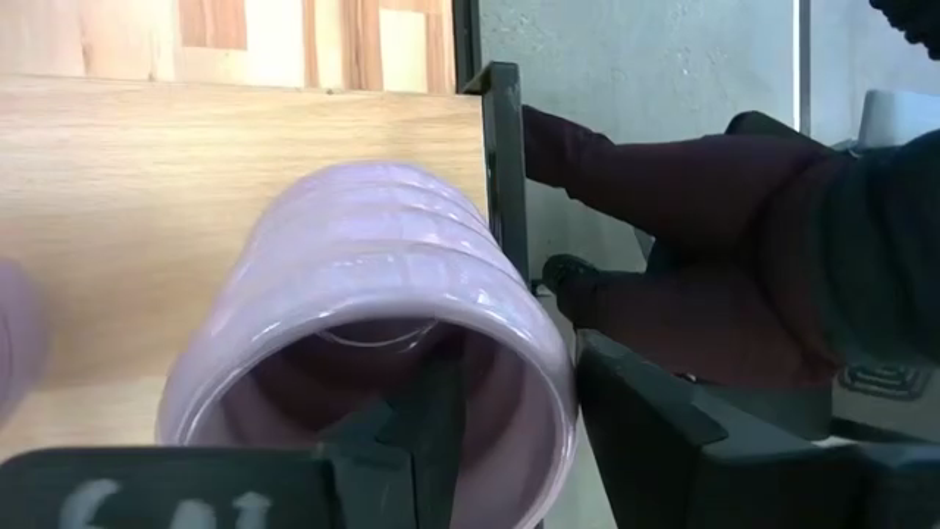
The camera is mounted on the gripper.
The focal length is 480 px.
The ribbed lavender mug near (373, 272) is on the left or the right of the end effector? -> left
